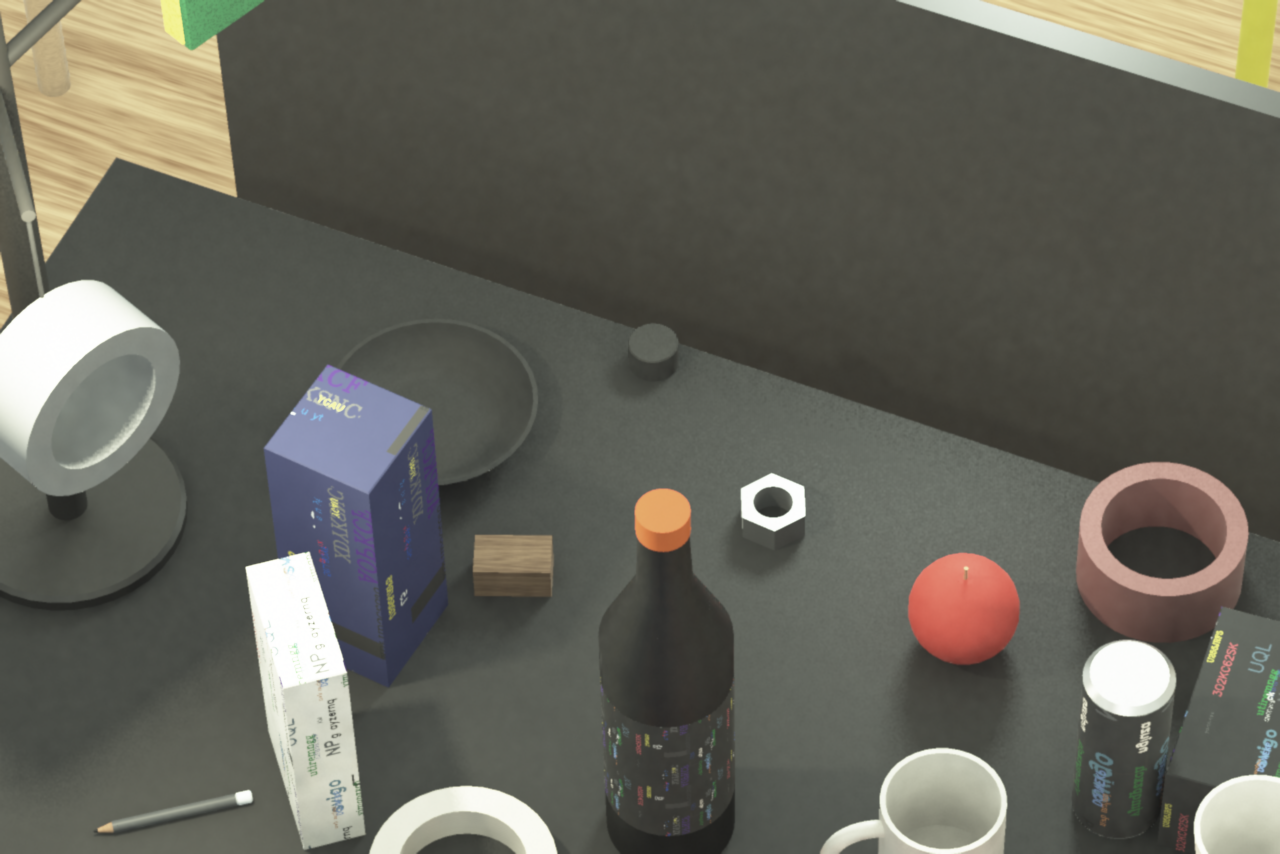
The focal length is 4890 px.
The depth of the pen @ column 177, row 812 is 2.89 meters.
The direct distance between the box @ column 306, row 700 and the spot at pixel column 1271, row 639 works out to 0.57 meters.
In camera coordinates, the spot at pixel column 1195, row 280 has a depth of 3.11 meters.
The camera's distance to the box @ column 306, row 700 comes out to 2.77 meters.
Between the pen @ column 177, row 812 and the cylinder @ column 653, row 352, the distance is 0.44 meters.
